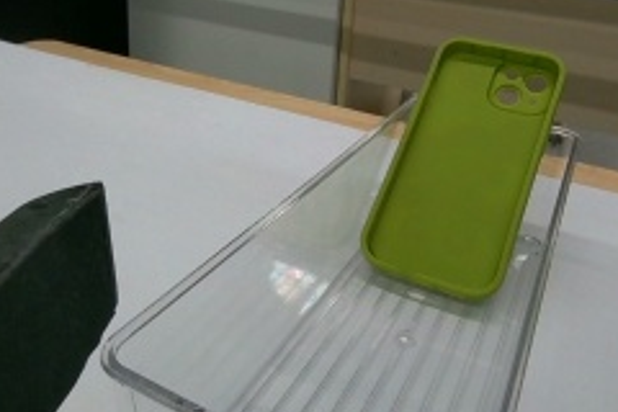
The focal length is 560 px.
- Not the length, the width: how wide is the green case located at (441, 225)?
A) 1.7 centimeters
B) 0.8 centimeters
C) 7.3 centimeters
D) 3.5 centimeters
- C
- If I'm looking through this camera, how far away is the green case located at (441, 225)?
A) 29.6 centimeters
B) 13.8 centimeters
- A
